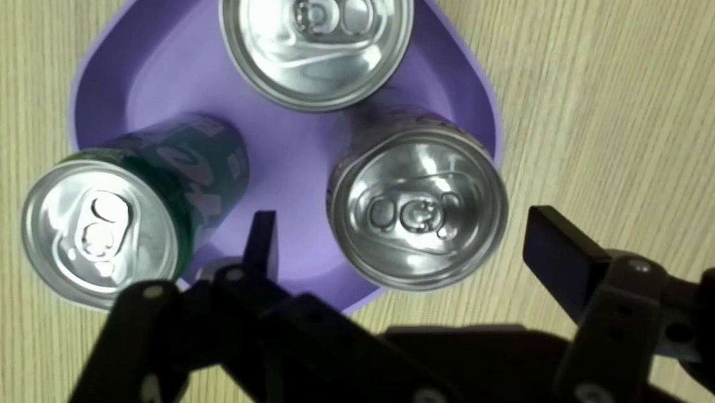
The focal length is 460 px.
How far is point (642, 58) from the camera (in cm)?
23.1
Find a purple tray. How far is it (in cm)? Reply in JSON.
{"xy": [157, 73], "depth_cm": 24.5}
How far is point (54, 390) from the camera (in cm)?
30.4
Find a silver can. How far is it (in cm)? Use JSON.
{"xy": [318, 6], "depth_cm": 13.0}
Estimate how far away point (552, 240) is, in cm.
14.0
